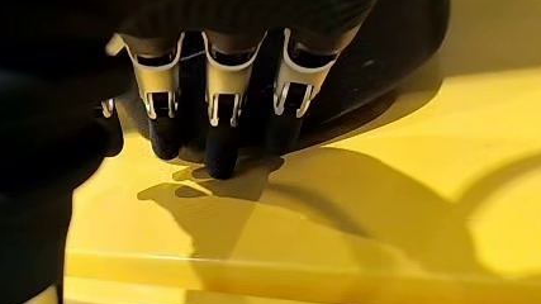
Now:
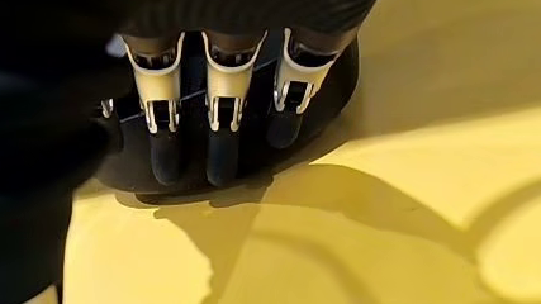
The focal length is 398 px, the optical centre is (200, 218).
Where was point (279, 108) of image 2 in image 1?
on the gripper
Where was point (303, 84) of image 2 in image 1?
on the gripper
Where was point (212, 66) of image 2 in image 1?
on the gripper
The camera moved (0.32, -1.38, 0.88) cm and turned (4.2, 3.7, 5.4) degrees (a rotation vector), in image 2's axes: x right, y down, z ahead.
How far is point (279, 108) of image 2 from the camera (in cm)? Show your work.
Same point in image 1: it moves with the camera, so can't triangulate
Depth by eye ≈ 13.2 cm
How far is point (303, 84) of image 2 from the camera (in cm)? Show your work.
Same point in image 1: it moves with the camera, so can't triangulate
Depth by eye ≈ 12.0 cm
